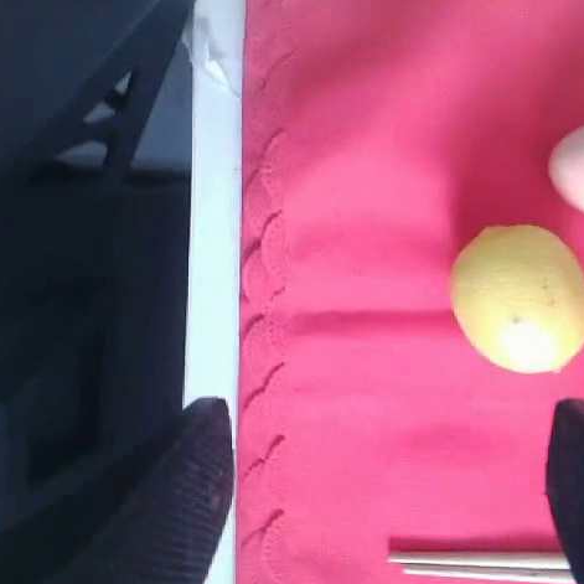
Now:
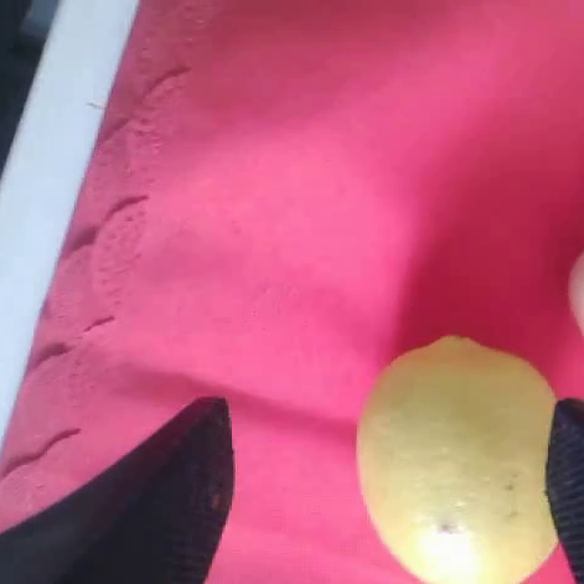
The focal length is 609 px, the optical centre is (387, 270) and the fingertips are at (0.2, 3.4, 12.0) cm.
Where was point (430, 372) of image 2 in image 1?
[482, 247]
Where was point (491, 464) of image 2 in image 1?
[531, 277]
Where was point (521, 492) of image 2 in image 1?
[553, 288]
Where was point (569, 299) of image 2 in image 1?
[552, 182]
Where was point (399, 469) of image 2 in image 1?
[480, 300]
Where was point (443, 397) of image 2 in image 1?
[492, 253]
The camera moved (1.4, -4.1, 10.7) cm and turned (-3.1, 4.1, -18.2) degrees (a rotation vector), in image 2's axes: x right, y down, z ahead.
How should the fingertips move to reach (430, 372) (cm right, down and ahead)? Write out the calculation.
Match in image 1: (482, 247)
Lens distortion: small
With the camera's turn undone = (482, 247) rotated by (3.1, -4.1, 18.2) degrees = (446, 239)
Parallax in y = 239 - 372 = -133 px
Pixels from centre = 239 - 270 = -31 px
Depth = (focal length * move down - pixels from centre * move ahead) / parallax = (609 * (-4.1) - (-31) * 10.7) / (-133) = (-2496.9 - (-331.7)) / (-133) = -2165.2 / (-133) = 16.3 cm
Right of the camera = (x - centre x) * depth / focal length = (430 - 387) * 16.3 / 609 = 1.2 cm
Down from the camera = (y - centre y) * depth / focal length = (372 - 270) * 16.3 / 609 = 2.7 cm
Offset = (right, down, depth) - fingertips = (1.2, 2.7, 16.3) - (0.2, 3.4, 12.0) = (1.0, -0.7, 4.3) cm
Between the fingers? no
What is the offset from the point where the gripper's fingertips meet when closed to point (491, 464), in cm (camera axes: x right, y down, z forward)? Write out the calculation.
Match in image 1: (531, 277)
Lens distortion: small
With the camera's turn undone = (531, 277) rotated by (3.1, -4.1, 18.2) degrees = (482, 282)
Parallax in y = 282 - 464 = -182 px
Pixels from centre = 282 - 270 = 12 px
Depth = (focal length * move down - pixels from centre * move ahead) / parallax = (609 * (-4.1) - 12 * 10.7) / (-182) = (-2496.9 - 128.4) / (-182) = -2625.3 / (-182) = 14.4 cm
Right of the camera = (x - centre x) * depth / focal length = (491 - 387) * 14.4 / 609 = 2.5 cm
Down from the camera = (y - centre y) * depth / focal length = (464 - 270) * 14.4 / 609 = 4.6 cm
Offset = (right, down, depth) - fingertips = (2.5, 4.6, 14.4) - (0.2, 3.4, 12.0) = (2.3, 1.2, 2.4) cm
Between the fingers? no
